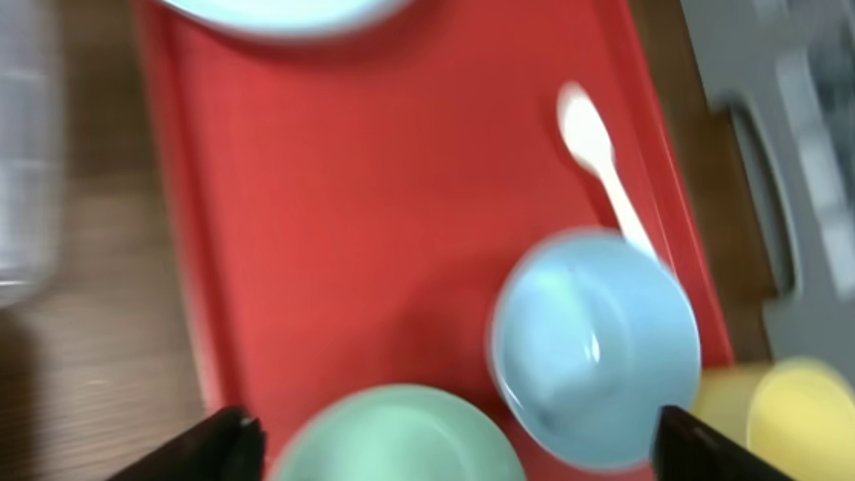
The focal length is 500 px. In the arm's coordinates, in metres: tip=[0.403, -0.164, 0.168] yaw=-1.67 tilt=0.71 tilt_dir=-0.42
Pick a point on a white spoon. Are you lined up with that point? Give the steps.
White spoon: pixel (584, 131)
Where the gripper would land if lowered vertically: (366, 385)
Error right in the image ≈ 0.131 m
Error up in the image ≈ 0.159 m
Image right, in the arm's axes = (cos(yaw), sin(yaw)) = (cos(-1.67), sin(-1.67)) = (-0.099, -0.995)
Image up, in the arm's axes = (-sin(yaw), cos(yaw)) = (0.995, -0.099)
Move = error right × image right + error up × image up = 0.131 × (-0.099, -0.995) + 0.159 × (0.995, -0.099) = (0.145, -0.146) m
New position = tip + move = (0.403, -0.164) + (0.145, -0.146) = (0.548, -0.310) m
Length of the move = √(0.145² + (-0.146)²) = 0.206 m
Lined up (within 0.02 m)? 0.206 ≥ 0.02, so no
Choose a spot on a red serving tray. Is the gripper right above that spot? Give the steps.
Red serving tray: pixel (372, 171)
Where the gripper would land if lowered vertically: (366, 385)
Error right in the image ≈ -0.002 m
Error up in the image ≈ 0.120 m
Image right, in the arm's axes = (cos(yaw), sin(yaw)) = (cos(-1.67), sin(-1.67)) = (-0.099, -0.995)
Image up, in the arm's axes = (-sin(yaw), cos(yaw)) = (0.995, -0.099)
Move = error right × image right + error up × image up = -0.002 × (-0.099, -0.995) + 0.120 × (0.995, -0.099) = (0.120, -0.010) m
New position = tip + move = (0.403, -0.164) + (0.120, -0.010) = (0.523, -0.174) m
Length of the move = √(0.120² + (-0.010)²) = 0.120 m
Lined up (within 0.02 m)? 0.120 ≥ 0.02, so no
